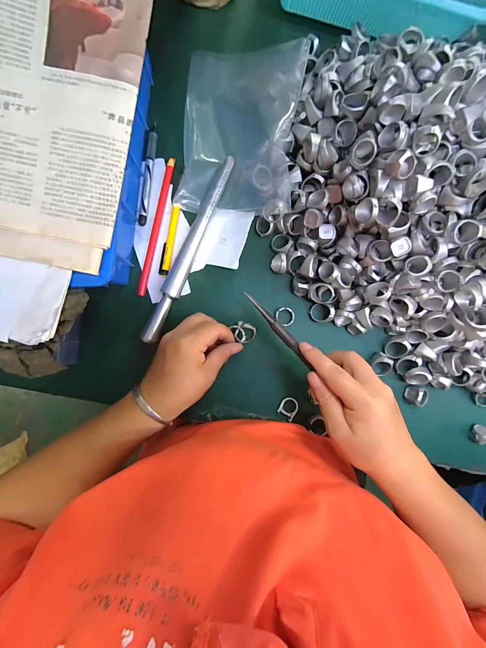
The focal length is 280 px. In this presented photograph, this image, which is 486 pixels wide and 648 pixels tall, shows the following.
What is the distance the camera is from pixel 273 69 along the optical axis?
1.102 feet

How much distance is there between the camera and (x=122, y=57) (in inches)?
9.10

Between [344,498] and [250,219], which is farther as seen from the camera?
[250,219]

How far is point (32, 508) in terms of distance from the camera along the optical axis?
0.762ft

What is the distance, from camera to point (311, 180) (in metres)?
0.33

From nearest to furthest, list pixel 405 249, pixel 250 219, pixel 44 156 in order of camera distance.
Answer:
pixel 44 156
pixel 405 249
pixel 250 219

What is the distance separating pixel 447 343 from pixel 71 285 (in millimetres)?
414

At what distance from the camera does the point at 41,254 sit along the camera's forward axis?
0.772 ft

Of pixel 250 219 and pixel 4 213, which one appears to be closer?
pixel 4 213

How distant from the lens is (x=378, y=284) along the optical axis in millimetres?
321

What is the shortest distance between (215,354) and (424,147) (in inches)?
11.71

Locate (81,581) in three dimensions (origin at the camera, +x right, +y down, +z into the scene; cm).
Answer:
(-8.5, 13.5, 14.5)

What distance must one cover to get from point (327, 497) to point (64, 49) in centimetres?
43.4

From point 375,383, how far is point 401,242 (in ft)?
0.50

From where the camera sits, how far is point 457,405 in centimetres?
35.6

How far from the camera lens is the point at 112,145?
234mm

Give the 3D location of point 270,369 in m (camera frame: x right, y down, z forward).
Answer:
(0.035, 0.057, 0.347)

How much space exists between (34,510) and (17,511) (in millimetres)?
12

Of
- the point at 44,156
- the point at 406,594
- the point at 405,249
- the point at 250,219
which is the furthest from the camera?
the point at 250,219

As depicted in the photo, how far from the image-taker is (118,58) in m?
0.23

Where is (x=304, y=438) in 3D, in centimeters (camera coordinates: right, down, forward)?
(6.9, 12.9, 31.2)

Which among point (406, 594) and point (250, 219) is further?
point (250, 219)

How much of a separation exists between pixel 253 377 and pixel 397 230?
226 mm
